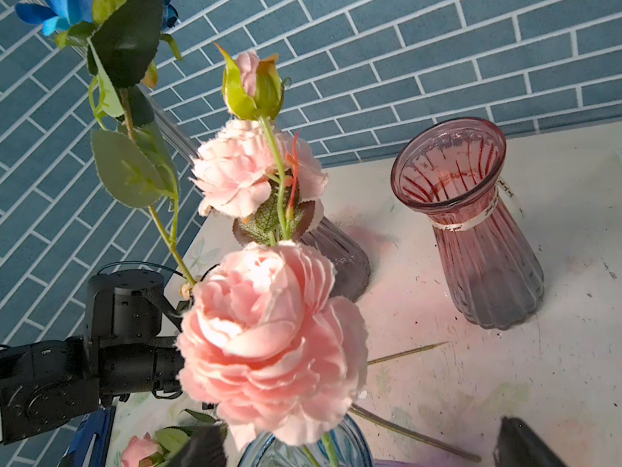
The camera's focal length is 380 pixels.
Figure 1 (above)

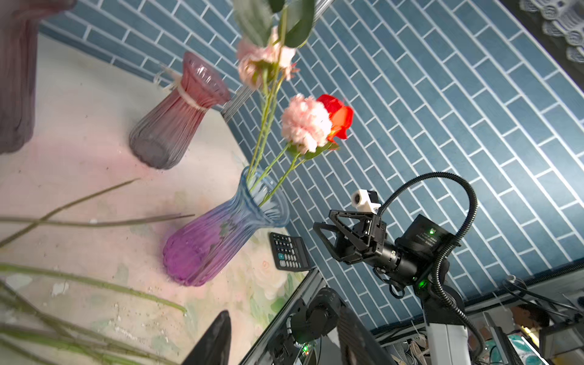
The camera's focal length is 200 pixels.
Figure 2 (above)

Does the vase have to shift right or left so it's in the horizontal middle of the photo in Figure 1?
left
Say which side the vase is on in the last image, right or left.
left
